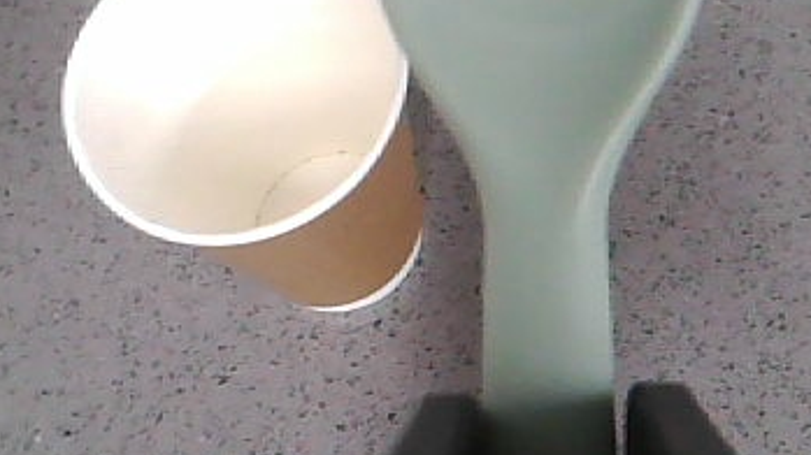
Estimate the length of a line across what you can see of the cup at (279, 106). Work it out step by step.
Actual span ≈ 9.7 cm
Endpoints: (90, 19), (415, 169)
Apparent span = √((415 − 90)² + (169 − 19)²) = 358 px
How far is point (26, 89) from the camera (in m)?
0.44
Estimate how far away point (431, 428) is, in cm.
10.5
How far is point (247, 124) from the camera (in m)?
0.38
